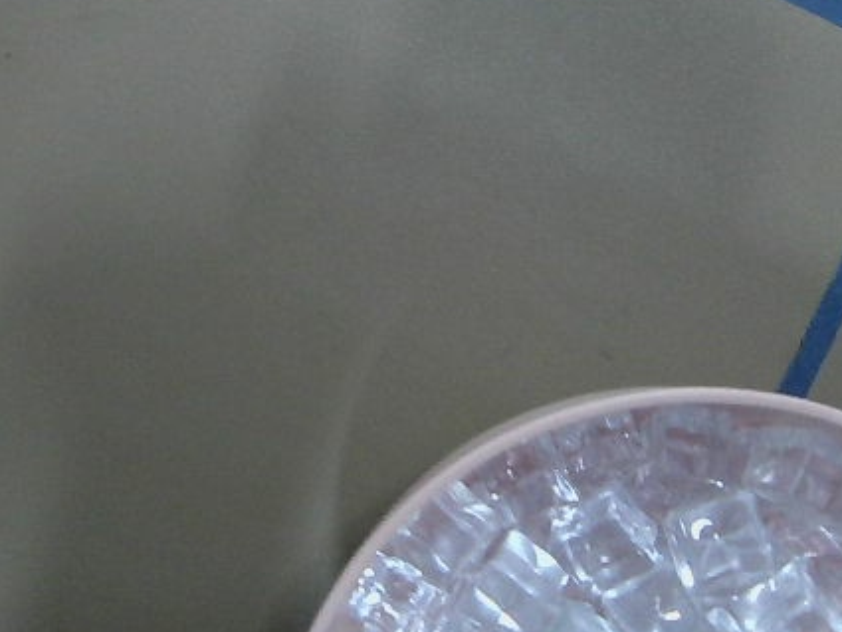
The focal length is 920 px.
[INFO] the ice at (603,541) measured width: 2.7 centimeters.
